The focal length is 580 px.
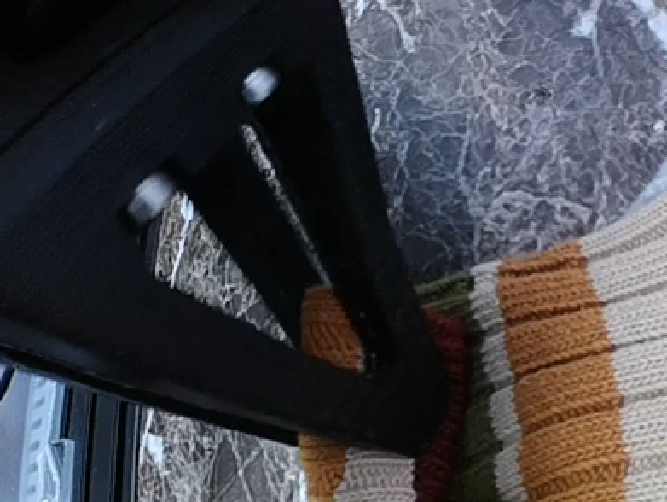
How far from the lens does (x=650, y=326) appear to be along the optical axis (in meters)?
0.078

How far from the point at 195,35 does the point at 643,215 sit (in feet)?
0.237

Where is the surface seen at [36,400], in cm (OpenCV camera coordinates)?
(-15.4, 7.4, 26.8)

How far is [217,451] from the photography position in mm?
152

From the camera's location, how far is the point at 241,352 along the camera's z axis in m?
0.069

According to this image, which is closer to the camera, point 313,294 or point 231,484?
point 313,294

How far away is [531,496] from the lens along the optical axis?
0.080 m

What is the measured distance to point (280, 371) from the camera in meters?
0.074

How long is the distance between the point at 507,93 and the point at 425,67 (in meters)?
0.030

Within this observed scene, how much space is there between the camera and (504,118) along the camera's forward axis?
0.123 metres

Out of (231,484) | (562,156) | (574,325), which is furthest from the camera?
(231,484)

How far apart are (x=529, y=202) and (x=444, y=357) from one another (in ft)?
0.118

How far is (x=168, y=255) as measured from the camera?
0.216m

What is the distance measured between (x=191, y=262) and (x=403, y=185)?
0.303ft

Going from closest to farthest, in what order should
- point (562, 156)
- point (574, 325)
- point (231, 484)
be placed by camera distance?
point (574, 325) → point (562, 156) → point (231, 484)

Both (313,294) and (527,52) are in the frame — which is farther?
(527,52)

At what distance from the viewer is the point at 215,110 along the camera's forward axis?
66mm

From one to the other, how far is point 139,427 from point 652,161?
6.88 inches

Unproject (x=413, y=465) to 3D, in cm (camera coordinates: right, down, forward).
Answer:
(1.3, 3.5, 9.1)

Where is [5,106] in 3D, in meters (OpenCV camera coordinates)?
(-0.031, -0.014, 0.048)

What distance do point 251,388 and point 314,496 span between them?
34mm

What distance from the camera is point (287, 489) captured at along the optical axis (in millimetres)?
129

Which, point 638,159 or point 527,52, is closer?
point 638,159
